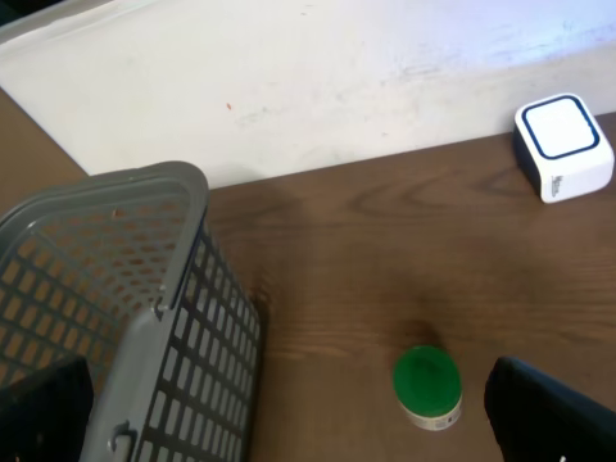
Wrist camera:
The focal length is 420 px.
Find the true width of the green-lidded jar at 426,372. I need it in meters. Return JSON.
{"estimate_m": 0.065}
